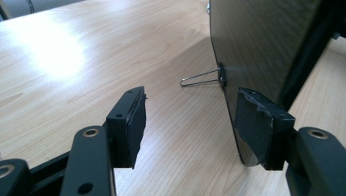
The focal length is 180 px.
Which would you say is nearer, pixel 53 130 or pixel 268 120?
pixel 268 120

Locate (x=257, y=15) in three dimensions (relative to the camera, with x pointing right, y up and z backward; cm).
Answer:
(6.6, 6.5, -13.8)

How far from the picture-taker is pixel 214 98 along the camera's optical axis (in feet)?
0.938

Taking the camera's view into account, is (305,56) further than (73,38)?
No

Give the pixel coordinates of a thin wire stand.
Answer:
[200, 77]

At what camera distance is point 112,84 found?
0.899ft

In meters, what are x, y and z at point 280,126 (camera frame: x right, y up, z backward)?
(0.043, -0.011, -0.071)

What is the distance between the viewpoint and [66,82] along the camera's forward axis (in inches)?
10.33

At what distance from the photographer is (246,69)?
0.572 ft

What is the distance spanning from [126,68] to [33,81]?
135mm

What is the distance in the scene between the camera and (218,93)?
294 millimetres

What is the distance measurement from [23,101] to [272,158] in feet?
0.949

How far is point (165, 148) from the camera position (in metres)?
0.222

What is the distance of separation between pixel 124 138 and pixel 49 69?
270mm

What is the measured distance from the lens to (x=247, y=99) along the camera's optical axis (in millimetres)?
92

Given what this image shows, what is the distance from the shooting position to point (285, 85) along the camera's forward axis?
0.087m

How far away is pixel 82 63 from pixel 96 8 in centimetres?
19.1

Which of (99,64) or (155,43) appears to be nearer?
(99,64)
